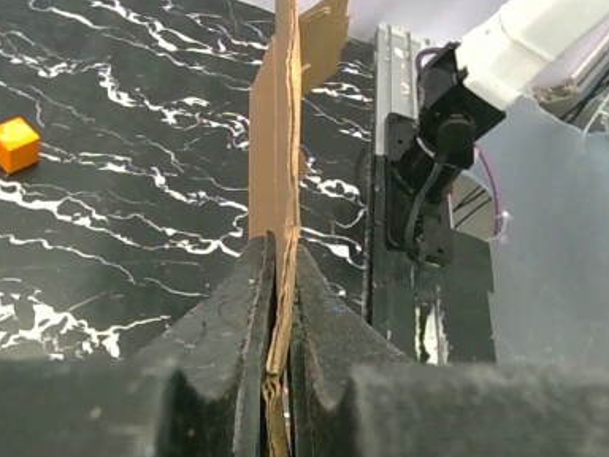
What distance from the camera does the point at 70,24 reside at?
0.63 m

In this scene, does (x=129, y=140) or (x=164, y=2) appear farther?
(x=164, y=2)

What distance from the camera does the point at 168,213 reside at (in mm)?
529

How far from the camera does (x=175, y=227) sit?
52.2cm

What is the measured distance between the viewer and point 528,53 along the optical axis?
1.678ft

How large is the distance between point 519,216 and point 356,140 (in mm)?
200

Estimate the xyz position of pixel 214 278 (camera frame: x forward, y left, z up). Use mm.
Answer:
(506, 73, -40)

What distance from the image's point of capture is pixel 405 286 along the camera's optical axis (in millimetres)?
574

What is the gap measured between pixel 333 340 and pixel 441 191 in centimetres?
55.7

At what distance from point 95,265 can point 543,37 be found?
0.40 m

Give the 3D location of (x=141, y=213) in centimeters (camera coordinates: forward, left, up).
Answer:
(51.9, 13.7, 1.3)

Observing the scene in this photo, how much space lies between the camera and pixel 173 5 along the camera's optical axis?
0.71 metres

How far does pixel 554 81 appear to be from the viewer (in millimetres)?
878

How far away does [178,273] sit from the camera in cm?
49.7

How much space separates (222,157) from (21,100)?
19.0 cm

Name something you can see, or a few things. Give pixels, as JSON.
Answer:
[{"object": "sheet", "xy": [292, 81]}]

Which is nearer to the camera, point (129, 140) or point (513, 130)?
point (129, 140)

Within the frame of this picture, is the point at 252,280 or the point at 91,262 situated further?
the point at 91,262
